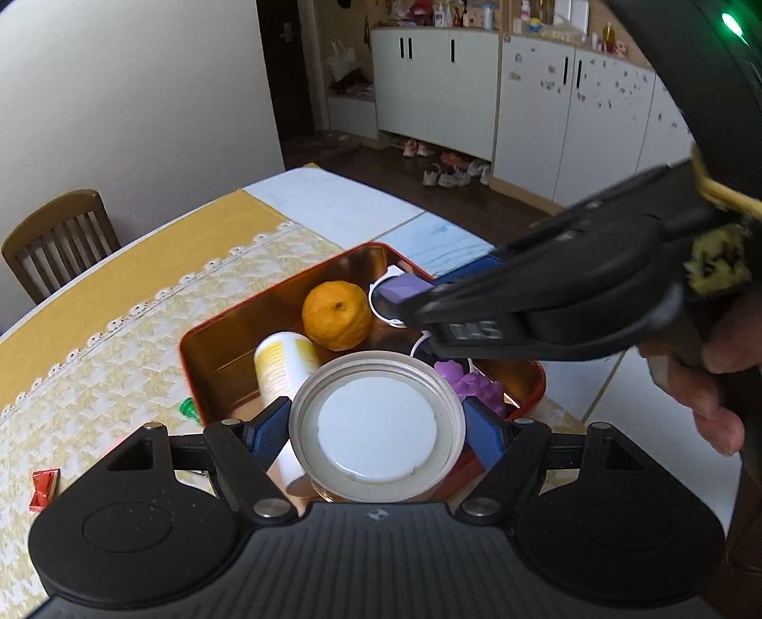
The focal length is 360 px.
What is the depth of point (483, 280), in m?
0.104
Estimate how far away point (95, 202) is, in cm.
69.2
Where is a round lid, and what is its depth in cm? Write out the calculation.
Location: (376, 419)
Edges: (289, 426), (466, 426)
Apparent span = 466 - 289 = 177 px
Actual span ≈ 6.8 cm
Depth = focal length * actual span / apparent span = 360 * 6.8 / 177 = 13.8 cm
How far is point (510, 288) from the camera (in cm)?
8.8
